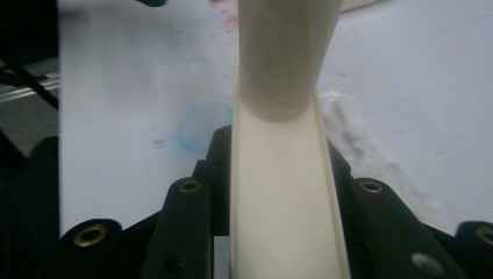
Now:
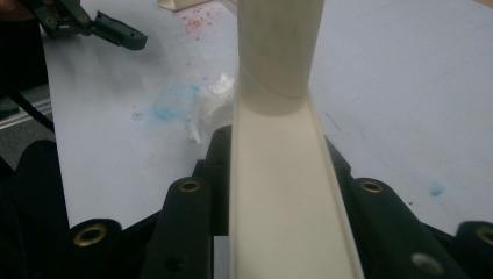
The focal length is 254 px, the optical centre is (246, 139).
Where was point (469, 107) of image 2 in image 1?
out of view
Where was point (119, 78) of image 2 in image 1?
[140, 86]
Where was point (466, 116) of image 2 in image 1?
out of view
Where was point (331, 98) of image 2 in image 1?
[408, 146]
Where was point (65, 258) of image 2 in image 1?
on the gripper
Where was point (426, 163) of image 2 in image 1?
out of view
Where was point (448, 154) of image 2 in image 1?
out of view
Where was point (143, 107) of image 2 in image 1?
[166, 131]
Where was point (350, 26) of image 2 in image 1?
[434, 41]
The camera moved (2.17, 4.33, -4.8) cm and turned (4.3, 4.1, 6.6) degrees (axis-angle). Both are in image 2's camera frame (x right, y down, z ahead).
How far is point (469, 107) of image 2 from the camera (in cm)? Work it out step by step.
Same point in image 1: out of view, so can't triangulate
Depth ≈ 21.8 cm
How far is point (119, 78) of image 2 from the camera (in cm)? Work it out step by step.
Same point in image 1: (140, 86)
Lens distortion: small
Corrected for the turn = (140, 86) rotated by (-4.3, -4.1, -6.6) degrees = (115, 118)
Disparity in y = 118 - 78 = 40 px
Pixels from centre = 118 - 139 = -21 px
Depth = (focal length · move down - pixels from centre · move ahead) / disparity = (254 · 4.33 - (-21) · (-4.8)) / 40 = (1099.82 - 100.8) / 40 = 999.02 / 40 = 25.0 cm
